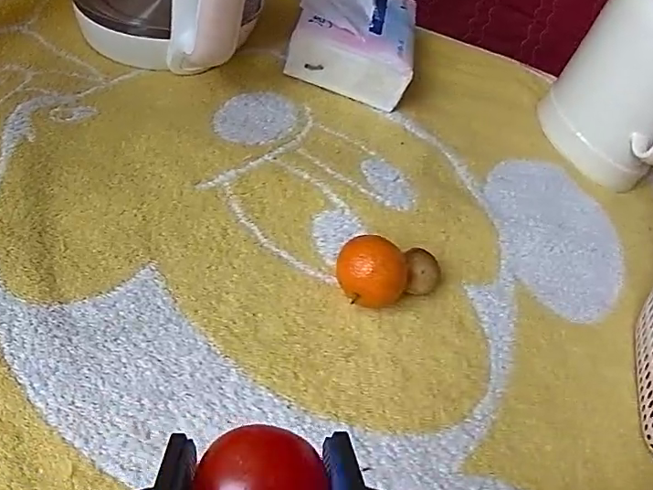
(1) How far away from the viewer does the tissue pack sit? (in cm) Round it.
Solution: 37 cm
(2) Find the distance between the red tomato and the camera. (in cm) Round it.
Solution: 10 cm
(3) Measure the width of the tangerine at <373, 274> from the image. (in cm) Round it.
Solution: 4 cm
